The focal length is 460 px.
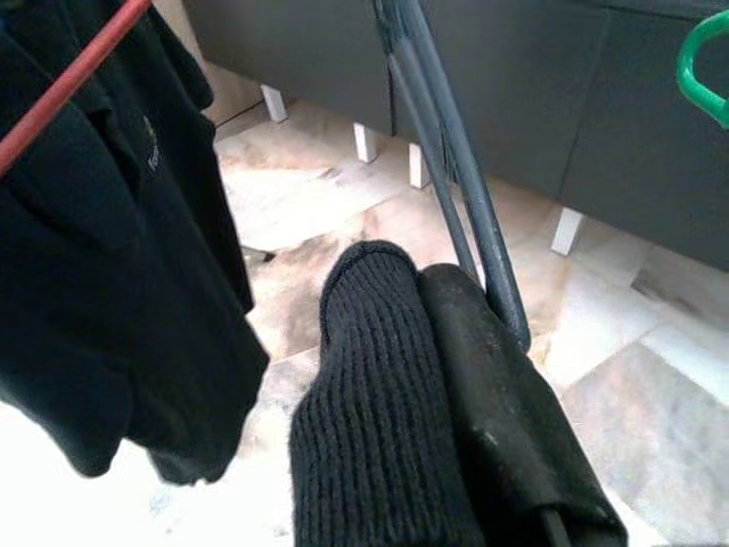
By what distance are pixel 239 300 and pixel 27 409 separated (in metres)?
0.34

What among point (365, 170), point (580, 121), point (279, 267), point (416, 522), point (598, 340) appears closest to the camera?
point (416, 522)

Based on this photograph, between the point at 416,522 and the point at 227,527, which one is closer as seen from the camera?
the point at 416,522

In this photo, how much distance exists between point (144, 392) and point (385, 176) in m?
0.96

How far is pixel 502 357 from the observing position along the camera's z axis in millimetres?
66

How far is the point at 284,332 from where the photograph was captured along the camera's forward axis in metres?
0.95

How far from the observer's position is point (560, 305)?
900 millimetres

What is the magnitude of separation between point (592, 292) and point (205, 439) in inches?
29.95

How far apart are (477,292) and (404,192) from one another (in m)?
1.14

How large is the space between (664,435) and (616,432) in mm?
69

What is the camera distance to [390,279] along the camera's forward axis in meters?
0.07

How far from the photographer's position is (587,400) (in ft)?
2.53

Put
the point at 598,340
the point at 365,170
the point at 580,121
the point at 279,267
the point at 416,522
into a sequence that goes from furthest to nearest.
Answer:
the point at 365,170, the point at 279,267, the point at 598,340, the point at 580,121, the point at 416,522

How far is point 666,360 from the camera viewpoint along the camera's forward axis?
0.80 meters

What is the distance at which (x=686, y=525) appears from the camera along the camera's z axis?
24.85 inches

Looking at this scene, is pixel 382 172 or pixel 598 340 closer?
pixel 598 340

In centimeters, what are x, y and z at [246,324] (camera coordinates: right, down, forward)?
(-16.0, 7.7, 61.2)

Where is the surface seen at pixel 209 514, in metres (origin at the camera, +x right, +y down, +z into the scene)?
(-0.255, 0.403, 0.737)

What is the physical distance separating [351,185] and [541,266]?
54.6cm

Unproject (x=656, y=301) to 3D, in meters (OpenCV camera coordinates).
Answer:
(0.562, 0.068, 0.878)

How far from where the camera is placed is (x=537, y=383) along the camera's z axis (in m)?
0.07

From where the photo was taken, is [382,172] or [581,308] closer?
[581,308]

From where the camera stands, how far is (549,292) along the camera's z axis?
92.5 cm
